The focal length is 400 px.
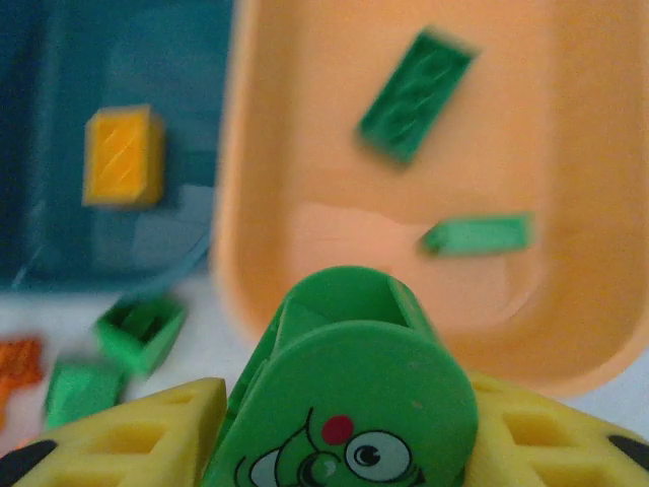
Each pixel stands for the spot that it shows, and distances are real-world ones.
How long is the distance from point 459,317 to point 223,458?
0.544 feet

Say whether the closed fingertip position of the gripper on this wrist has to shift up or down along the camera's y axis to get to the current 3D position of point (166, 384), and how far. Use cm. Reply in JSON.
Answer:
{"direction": "down", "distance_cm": 4.1}

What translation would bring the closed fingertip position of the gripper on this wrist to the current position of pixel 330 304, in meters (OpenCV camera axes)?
(0.001, -0.021, 0.003)

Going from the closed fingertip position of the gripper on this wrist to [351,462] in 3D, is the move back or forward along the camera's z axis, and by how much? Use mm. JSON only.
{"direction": "back", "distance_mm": 28}

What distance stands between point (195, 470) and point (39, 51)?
0.29 metres

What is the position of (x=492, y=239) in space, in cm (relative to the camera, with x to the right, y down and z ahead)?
(7.9, -0.2, 18.2)

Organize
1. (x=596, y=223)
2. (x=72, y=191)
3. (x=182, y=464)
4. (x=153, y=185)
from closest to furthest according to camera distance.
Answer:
(x=182, y=464) < (x=596, y=223) < (x=153, y=185) < (x=72, y=191)

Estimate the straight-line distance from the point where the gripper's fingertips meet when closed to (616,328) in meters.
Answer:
0.12

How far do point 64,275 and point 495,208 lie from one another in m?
0.24

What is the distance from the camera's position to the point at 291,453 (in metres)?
0.06

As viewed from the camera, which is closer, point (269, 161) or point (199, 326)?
point (269, 161)

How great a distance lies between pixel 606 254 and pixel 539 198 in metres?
0.05

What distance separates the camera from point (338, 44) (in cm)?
23.3

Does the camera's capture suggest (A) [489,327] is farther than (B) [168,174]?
No

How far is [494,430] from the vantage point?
6.4 cm

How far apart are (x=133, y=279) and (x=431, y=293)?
15.9 centimetres

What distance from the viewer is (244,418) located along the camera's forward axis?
6.3 cm

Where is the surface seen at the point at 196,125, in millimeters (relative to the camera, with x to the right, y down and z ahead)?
(-74, -72, 238)

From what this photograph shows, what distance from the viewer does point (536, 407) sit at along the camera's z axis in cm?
7.1

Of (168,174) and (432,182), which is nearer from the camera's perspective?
(432,182)

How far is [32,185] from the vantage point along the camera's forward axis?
0.24 m

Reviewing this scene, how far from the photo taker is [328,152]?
0.22m

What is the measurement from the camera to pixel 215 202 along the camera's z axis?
0.754 feet

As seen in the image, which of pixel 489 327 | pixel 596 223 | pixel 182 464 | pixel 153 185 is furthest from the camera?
pixel 153 185

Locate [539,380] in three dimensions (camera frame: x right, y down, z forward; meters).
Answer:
(0.078, 0.048, 0.140)

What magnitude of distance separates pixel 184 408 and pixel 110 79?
0.25 metres

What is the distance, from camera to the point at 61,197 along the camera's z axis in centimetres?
24.3
